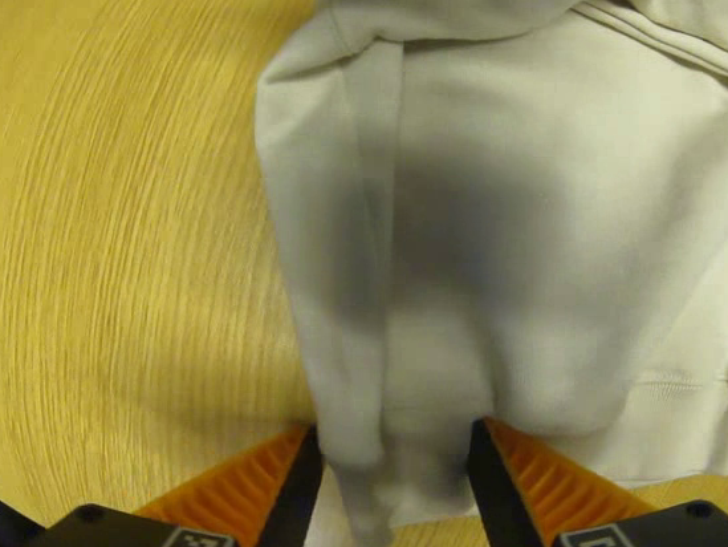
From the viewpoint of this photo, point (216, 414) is 161 millimetres away.
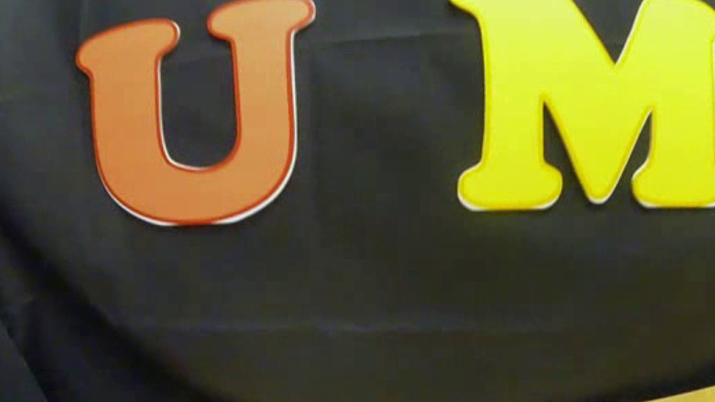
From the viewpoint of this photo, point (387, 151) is 525 millimetres away.
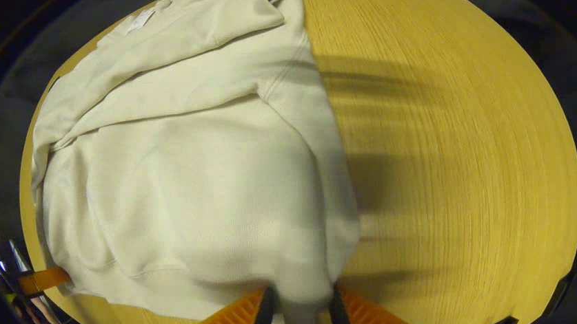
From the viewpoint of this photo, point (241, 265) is 120 millimetres away.
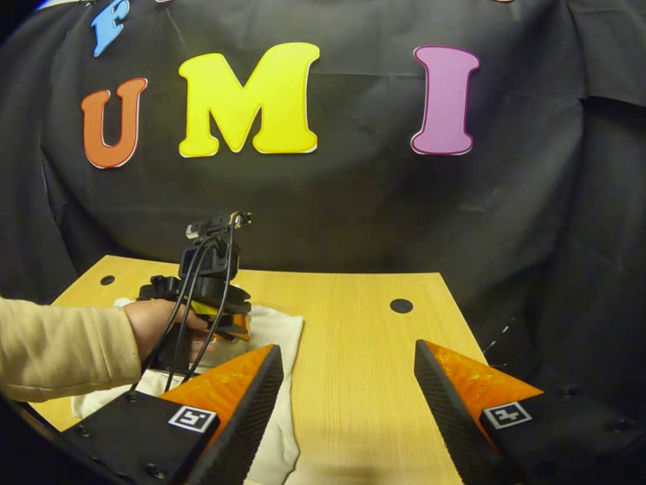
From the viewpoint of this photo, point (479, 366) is 104 millimetres away.
